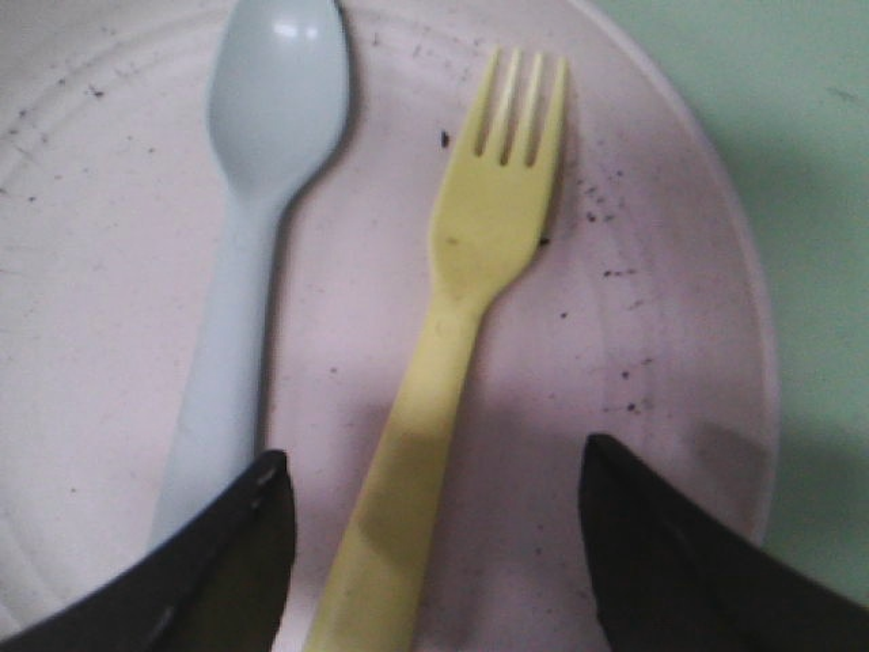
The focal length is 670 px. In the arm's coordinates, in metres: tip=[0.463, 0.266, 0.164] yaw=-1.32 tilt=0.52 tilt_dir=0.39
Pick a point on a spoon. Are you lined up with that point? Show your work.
Spoon: at (279, 101)
Going straight down, the gripper lands at: (459, 476)
Error right in the image ≈ -0.038 m
Error up in the image ≈ 0.087 m
Image right, in the arm's axes = (cos(yaw), sin(yaw)) = (cos(-1.32), sin(-1.32)) = (0.248, -0.969)
Image up, in the arm's axes = (-sin(yaw), cos(yaw)) = (0.969, 0.248)
Move = error right × image right + error up × image up = -0.038 × (0.248, -0.969) + 0.087 × (0.969, 0.248) = (0.075, 0.058) m
New position = tip + move = (0.463, 0.266) + (0.075, 0.058) = (0.538, 0.324) m
Distance to move = √(0.075² + 0.058²) = 0.095 m
Lined up (within 0.02 m)? 0.095 ≥ 0.02, so no
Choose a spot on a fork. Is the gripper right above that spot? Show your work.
Fork: at (496, 189)
Going straight down, the gripper lands at: (459, 476)
Error right in the image ≈ 0.011 m
Error up in the image ≈ 0.063 m
Image right, in the arm's axes = (cos(yaw), sin(yaw)) = (cos(-1.32), sin(-1.32)) = (0.248, -0.969)
Image up, in the arm's axes = (-sin(yaw), cos(yaw)) = (0.969, 0.248)
Move = error right × image right + error up × image up = 0.011 × (0.248, -0.969) + 0.063 × (0.969, 0.248) = (0.064, 0.005) m
New position = tip + move = (0.463, 0.266) + (0.064, 0.005) = (0.527, 0.271) m
Distance to move = √(0.064² + 0.005²) = 0.064 m
Lined up (within 0.02 m)? 0.064 ≥ 0.02, so no
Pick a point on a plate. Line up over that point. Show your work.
Plate: at (632, 333)
Going straight down, the gripper lands at: (459, 476)
Error right in the image ≈ 0.041 m
Error up in the image ≈ 0.031 m
Image right, in the arm's axes = (cos(yaw), sin(yaw)) = (cos(-1.32), sin(-1.32)) = (0.248, -0.969)
Image up, in the arm's axes = (-sin(yaw), cos(yaw)) = (0.969, 0.248)
Move = error right × image right + error up × image up = 0.041 × (0.248, -0.969) + 0.031 × (0.969, 0.248) = (0.040, -0.032) m
New position = tip + move = (0.463, 0.266) + (0.040, -0.032) = (0.503, 0.234) m
Distance to move = √(0.040² + (-0.032)²) = 0.051 m
Lined up before the move (within 0.02 m)? 0.051 ≥ 0.02, so no
